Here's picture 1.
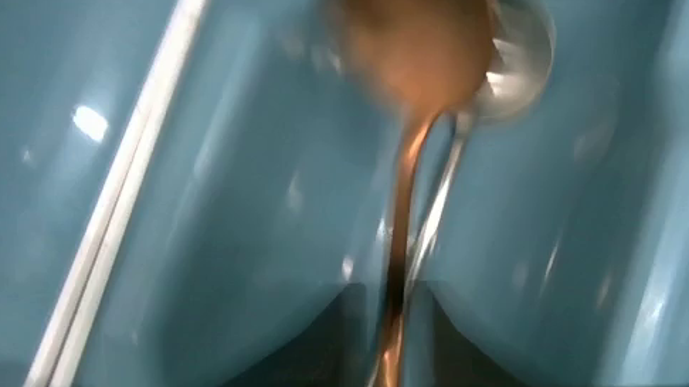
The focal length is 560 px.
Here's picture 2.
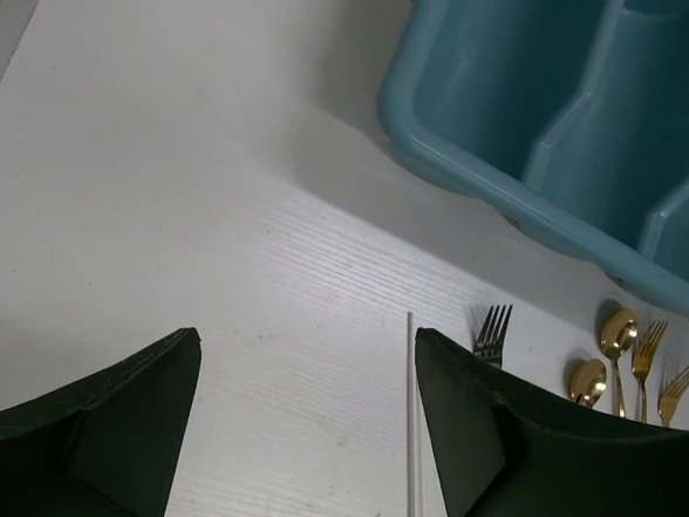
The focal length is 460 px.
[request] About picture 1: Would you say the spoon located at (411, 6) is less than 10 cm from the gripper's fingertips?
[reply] yes
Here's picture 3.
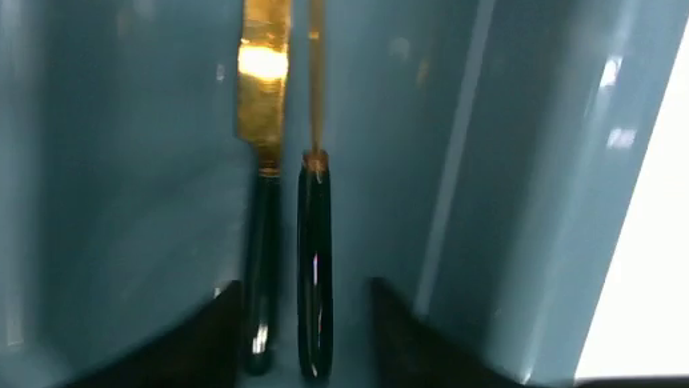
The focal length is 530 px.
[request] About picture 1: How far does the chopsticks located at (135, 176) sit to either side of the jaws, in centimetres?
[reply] left by 10.2
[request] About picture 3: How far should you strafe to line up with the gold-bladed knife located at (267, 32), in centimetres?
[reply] left by 1.4
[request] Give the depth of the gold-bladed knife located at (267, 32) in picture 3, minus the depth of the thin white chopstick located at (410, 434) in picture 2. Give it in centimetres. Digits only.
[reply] -16.6
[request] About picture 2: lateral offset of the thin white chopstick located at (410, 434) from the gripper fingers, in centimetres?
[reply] right by 7.3
